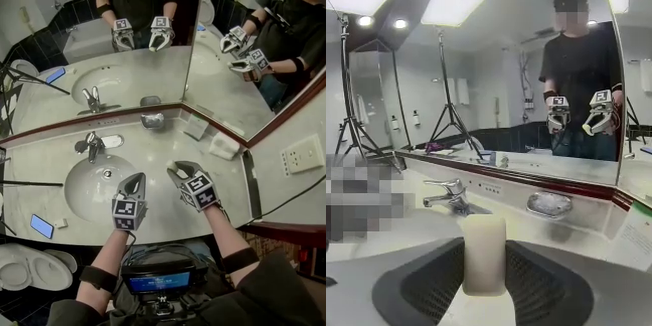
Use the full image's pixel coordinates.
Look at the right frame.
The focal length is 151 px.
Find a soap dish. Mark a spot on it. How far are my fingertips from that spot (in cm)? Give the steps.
Where the fingertips would meet: at (478, 232), depth ≈ 10.7 cm
Soap dish: at (548, 203), depth ≈ 35.1 cm
Ahead = object depth − fingertip depth = 35.1 − 10.7 = 24.4 cm
Right of the fingertips ≈ 15.8 cm
Down from the fingertips ≈ 5.1 cm
Total distance = √(ahead² + right² + down²) = √(24.4² + 15.8² + 5.1²) = 29.5 cm
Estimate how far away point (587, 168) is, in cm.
69.8
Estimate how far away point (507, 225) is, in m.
0.414
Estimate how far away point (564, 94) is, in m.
0.803
